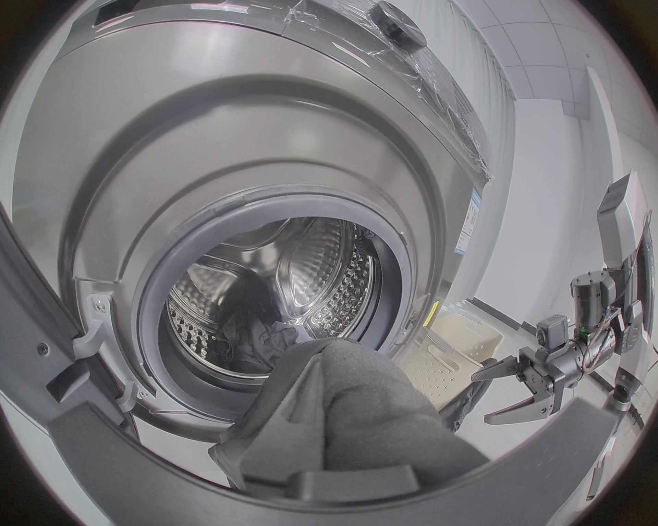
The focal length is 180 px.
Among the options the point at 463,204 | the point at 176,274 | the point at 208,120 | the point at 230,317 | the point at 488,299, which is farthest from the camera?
the point at 488,299

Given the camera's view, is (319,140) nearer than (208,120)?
No

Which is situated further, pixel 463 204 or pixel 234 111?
pixel 463 204

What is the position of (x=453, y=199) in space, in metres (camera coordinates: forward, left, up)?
(0.201, -0.166, 0.083)

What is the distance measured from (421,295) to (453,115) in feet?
0.834

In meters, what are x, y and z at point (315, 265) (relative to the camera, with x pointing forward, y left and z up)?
(0.506, 0.040, -0.012)

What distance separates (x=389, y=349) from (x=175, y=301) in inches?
18.49

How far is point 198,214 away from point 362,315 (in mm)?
294

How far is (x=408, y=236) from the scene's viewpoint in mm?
194

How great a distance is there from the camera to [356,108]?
10.5 cm

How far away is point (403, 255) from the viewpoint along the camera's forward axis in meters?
0.195

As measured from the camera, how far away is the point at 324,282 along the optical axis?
53.3 cm

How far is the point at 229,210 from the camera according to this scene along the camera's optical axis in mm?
98

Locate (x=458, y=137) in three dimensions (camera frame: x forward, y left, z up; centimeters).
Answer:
(15.9, -15.9, 15.3)

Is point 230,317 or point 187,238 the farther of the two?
point 230,317

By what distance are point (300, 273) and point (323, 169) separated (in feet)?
1.254

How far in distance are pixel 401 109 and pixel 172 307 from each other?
0.521m

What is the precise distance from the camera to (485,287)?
175.9 cm

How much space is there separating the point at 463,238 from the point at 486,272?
7.487 ft

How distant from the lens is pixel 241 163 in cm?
9.5

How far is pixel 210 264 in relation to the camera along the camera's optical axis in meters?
0.366

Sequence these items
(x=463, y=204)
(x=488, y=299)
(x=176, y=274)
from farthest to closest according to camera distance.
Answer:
(x=488, y=299)
(x=463, y=204)
(x=176, y=274)

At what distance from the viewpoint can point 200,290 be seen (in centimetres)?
37.9
